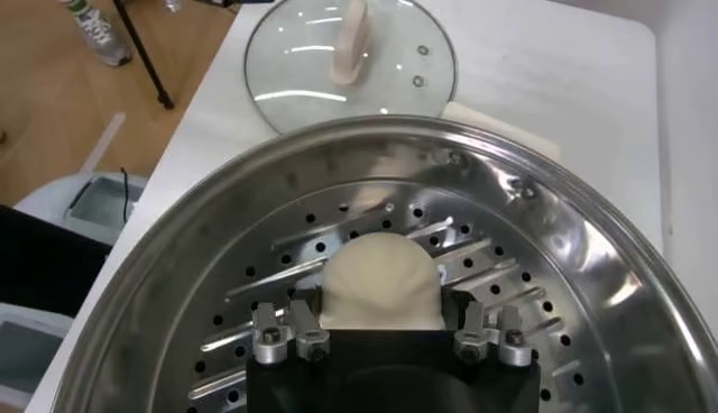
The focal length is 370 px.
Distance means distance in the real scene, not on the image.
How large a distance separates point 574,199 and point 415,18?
42.2 cm

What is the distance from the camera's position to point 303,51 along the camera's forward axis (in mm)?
497

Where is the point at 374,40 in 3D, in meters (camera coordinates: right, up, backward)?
(0.015, 0.229, -0.502)

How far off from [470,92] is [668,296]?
1.200 feet

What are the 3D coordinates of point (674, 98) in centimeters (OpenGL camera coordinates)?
(41.5, 14.6, -48.5)

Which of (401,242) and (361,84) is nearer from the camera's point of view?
(401,242)

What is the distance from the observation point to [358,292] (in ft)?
0.749

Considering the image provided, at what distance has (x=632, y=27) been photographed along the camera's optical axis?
54.5cm

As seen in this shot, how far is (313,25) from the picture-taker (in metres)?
0.514

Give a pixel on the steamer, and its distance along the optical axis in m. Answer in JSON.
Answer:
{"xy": [583, 258], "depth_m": 0.215}

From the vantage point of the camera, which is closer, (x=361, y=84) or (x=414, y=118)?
(x=414, y=118)

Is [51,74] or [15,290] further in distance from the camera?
[51,74]

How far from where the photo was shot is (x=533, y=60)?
0.511 m

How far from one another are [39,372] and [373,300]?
966 millimetres

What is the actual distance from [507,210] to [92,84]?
1626 mm

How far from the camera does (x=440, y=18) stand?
1.740 ft

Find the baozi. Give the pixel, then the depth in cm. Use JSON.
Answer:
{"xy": [379, 281], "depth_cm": 22.9}

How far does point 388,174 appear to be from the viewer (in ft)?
0.845

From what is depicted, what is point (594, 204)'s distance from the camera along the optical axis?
0.191 meters
